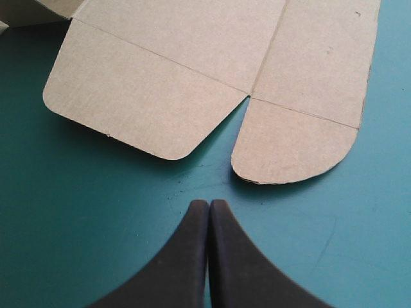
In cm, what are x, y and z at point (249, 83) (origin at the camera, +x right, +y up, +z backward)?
(4.2, 5.3, -30.0)

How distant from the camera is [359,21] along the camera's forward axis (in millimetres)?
348

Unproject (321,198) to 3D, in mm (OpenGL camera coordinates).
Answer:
(89, -46, -245)

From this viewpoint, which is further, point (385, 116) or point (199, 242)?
point (385, 116)

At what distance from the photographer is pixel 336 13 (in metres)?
0.35

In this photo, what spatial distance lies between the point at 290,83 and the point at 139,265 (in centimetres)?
20.5

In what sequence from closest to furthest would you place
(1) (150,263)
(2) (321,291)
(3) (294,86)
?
(1) (150,263)
(2) (321,291)
(3) (294,86)

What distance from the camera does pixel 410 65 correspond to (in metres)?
0.32

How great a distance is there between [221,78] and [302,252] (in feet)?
0.55

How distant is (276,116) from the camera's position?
11.04 inches

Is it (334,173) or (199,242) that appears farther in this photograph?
(334,173)

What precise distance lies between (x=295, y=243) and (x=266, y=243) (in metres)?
0.02

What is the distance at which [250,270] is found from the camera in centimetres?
7.4

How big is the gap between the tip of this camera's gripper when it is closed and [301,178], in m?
0.14

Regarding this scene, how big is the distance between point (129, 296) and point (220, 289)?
0.79 inches

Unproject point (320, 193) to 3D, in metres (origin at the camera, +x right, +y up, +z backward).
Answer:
(0.090, -0.042, -0.247)

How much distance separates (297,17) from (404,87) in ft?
0.43

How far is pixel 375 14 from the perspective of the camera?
1.162 ft

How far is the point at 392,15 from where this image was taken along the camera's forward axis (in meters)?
0.36

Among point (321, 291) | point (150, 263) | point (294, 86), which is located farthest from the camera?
point (294, 86)

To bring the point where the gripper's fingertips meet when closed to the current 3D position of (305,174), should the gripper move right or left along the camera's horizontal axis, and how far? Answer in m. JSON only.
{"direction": "right", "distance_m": 0.077}

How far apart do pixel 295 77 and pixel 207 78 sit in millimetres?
84

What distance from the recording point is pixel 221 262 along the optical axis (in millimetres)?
78

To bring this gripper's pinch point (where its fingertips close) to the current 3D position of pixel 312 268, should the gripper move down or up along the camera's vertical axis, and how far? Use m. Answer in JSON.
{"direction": "down", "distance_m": 0.057}

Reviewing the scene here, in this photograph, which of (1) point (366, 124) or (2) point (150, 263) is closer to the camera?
(2) point (150, 263)

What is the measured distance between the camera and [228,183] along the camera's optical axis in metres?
0.25

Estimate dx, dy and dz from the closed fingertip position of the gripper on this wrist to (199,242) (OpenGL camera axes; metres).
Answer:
(-0.003, 0.004, 0.035)
